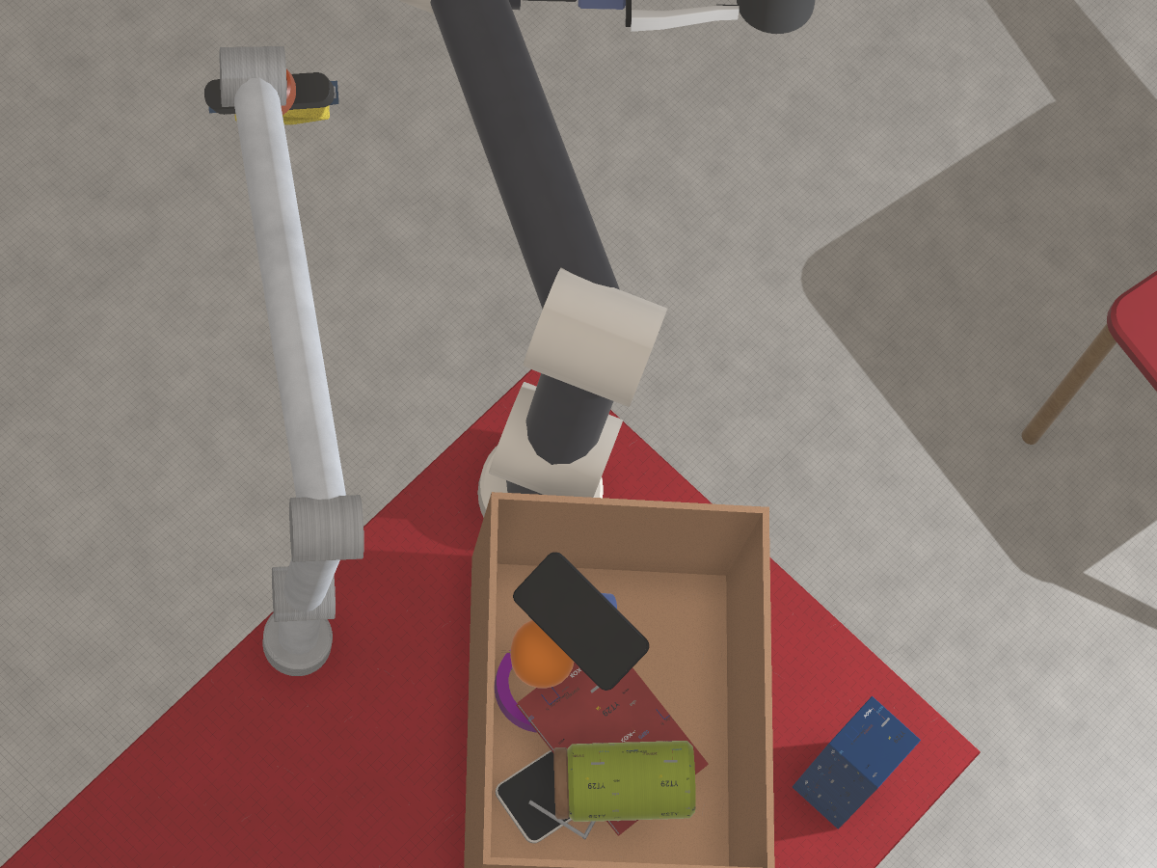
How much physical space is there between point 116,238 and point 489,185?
1.888 ft

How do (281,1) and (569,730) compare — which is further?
(281,1)

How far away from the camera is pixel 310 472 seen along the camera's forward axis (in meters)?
2.498

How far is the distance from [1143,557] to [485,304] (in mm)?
1068

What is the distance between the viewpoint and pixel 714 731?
311.3cm

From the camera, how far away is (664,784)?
295.0 centimetres

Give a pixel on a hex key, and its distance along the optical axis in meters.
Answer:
[563, 823], 3.042 meters

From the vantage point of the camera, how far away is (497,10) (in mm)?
2980

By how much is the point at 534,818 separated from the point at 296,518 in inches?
27.68

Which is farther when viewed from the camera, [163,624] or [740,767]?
[163,624]

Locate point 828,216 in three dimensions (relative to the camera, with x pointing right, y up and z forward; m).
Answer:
(0.391, 0.340, 4.339)

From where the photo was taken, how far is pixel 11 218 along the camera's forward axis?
415.8 centimetres

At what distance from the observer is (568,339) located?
109.32 inches

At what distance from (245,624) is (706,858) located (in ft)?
3.699

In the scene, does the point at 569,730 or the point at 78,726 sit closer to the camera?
the point at 569,730

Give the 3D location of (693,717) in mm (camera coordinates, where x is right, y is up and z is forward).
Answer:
(129, -318, 3115)

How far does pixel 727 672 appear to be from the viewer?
3137mm

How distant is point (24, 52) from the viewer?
167.67 inches

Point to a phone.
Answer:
(580, 621)
